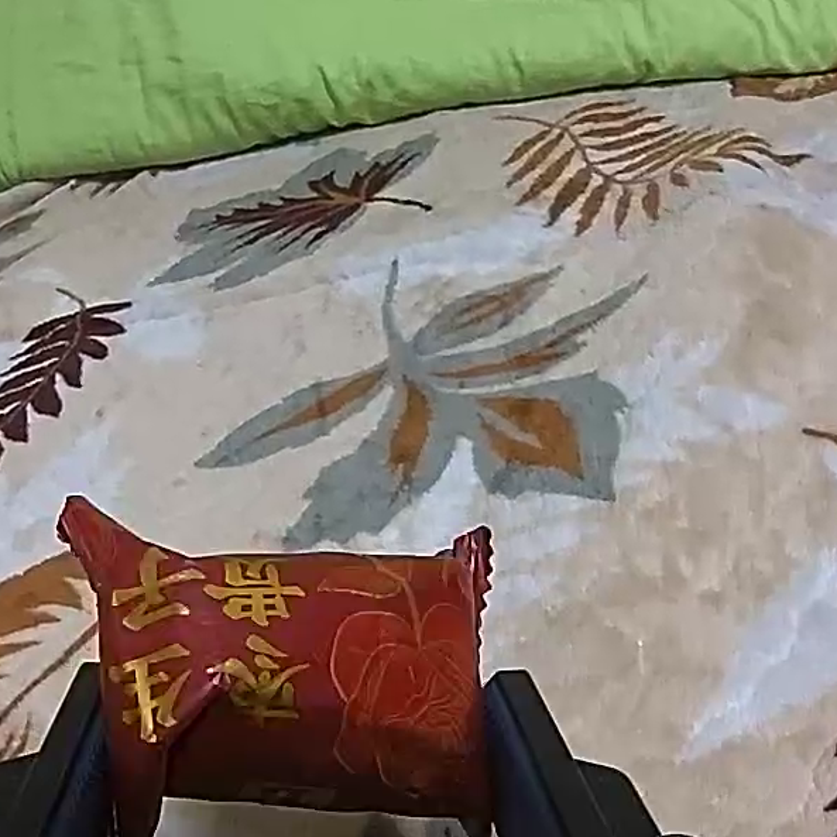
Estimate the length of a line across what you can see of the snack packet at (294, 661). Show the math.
Actual size: about 5.1 cm
Opposite edges: (104, 685), (481, 639)
Size in pixels = sqrt((481 - 104)^2 + (685 - 639)^2) = 380 px
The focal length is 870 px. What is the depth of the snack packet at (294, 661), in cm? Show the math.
Depth = focal length * actual size / size in pixels = 870 * 5.1 / 380 = 11.7 cm
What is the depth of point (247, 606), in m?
0.12
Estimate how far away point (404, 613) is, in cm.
11.8
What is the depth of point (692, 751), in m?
0.18
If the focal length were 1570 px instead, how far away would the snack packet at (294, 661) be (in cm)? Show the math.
Depth = focal length * actual size / size in pixels = 1570 * 5.1 / 380 = 21.1 cm
